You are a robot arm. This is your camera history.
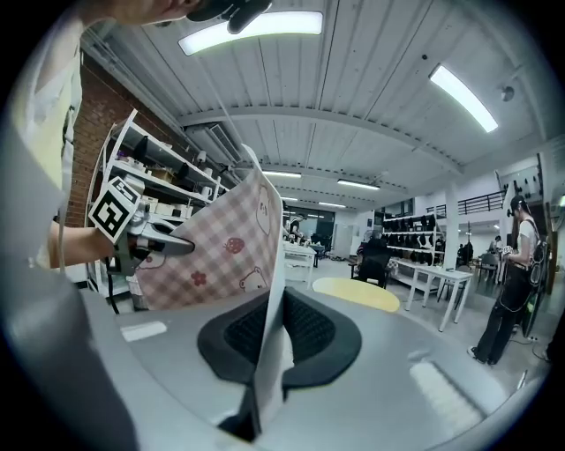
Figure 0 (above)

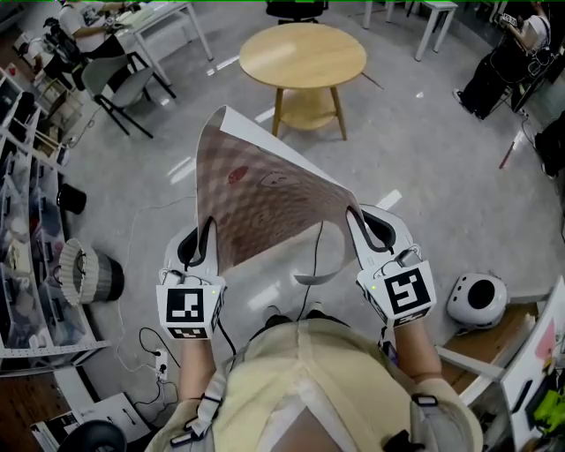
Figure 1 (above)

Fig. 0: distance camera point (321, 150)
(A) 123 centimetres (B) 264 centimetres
(B) 264 centimetres
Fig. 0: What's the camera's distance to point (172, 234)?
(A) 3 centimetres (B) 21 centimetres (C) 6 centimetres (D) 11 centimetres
(B) 21 centimetres
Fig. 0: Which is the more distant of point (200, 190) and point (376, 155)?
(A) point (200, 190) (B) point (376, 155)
(A) point (200, 190)
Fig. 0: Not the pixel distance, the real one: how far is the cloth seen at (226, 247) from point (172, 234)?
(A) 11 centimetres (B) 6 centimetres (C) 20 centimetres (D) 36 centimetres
(A) 11 centimetres
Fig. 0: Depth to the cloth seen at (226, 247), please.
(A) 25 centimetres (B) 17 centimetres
(A) 25 centimetres
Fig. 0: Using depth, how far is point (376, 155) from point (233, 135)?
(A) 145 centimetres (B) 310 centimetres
(B) 310 centimetres
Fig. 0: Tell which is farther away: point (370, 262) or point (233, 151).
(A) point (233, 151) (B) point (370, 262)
(A) point (233, 151)
